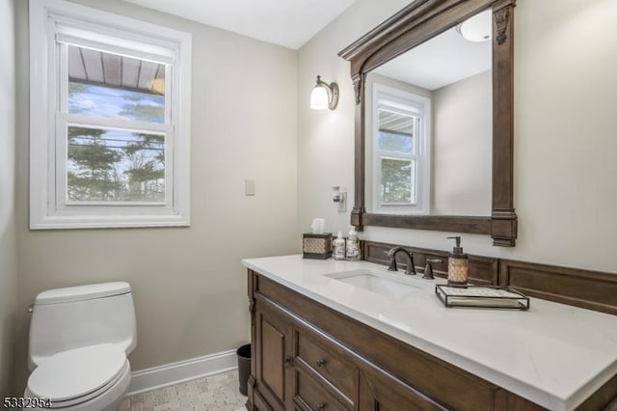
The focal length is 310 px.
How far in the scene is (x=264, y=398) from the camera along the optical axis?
1.64 metres

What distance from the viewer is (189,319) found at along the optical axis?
87.3 inches

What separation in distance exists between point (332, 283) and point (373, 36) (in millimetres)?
1329

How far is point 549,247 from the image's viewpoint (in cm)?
106

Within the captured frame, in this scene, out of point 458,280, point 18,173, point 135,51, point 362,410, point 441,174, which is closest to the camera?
point 362,410

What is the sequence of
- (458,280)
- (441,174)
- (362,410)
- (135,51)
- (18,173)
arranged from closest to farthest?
(362,410)
(458,280)
(441,174)
(18,173)
(135,51)

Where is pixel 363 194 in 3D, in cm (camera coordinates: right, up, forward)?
(33, 7, 187)

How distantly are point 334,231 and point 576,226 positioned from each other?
1.35 m

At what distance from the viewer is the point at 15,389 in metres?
1.73

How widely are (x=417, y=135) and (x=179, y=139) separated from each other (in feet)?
5.19

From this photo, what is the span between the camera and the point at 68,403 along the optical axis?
1.25 metres

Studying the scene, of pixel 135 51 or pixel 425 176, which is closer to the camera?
pixel 425 176

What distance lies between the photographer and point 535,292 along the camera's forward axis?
108 cm

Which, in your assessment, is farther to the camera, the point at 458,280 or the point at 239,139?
the point at 239,139

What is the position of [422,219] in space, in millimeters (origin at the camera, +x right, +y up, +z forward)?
(551, -67, 1502)

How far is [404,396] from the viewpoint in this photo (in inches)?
32.8

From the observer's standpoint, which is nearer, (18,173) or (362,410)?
(362,410)

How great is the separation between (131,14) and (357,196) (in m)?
1.87

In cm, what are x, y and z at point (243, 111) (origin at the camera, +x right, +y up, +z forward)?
(-50, 73, 241)

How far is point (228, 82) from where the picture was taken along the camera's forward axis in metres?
2.35

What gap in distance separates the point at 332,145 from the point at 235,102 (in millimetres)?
838

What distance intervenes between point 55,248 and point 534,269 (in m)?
2.41

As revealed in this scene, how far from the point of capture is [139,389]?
203 cm
